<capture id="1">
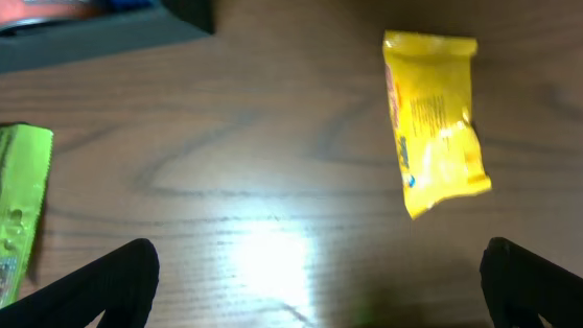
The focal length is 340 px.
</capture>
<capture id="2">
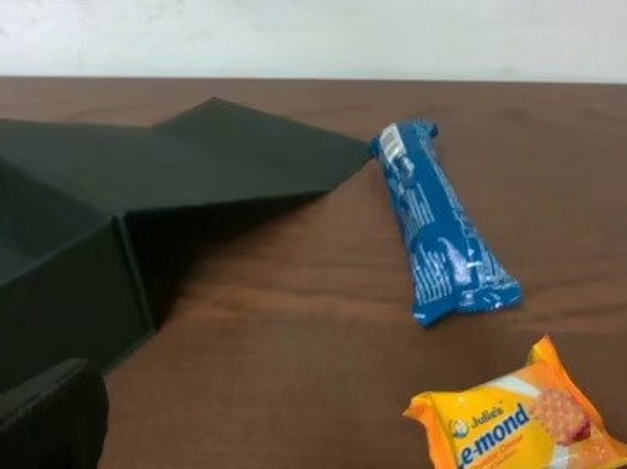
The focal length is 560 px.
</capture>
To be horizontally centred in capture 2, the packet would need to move left.
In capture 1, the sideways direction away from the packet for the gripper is right.
